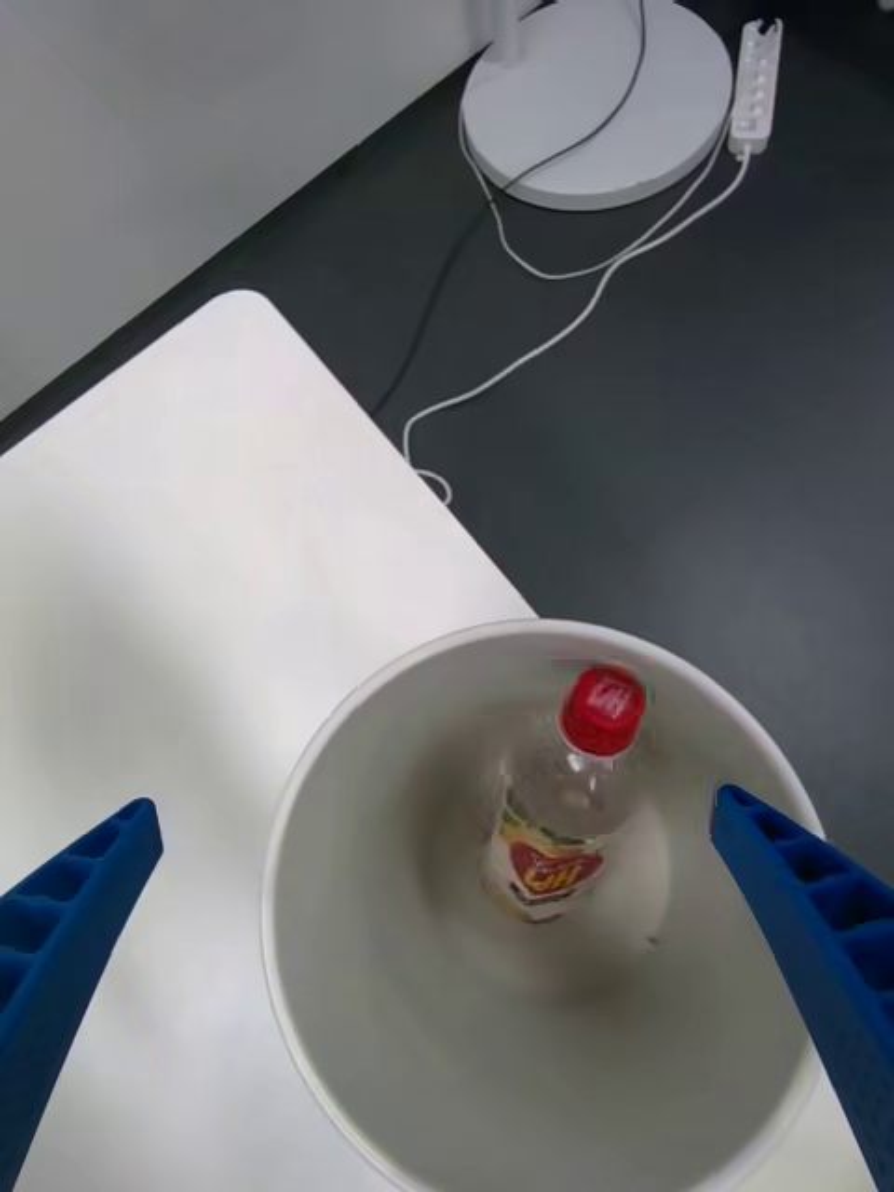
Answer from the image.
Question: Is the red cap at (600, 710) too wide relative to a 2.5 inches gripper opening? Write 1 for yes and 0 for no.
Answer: 0

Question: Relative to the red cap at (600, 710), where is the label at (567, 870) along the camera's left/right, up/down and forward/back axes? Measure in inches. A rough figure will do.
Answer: Left 0 inches, then down 3 inches, then forward 2 inches.

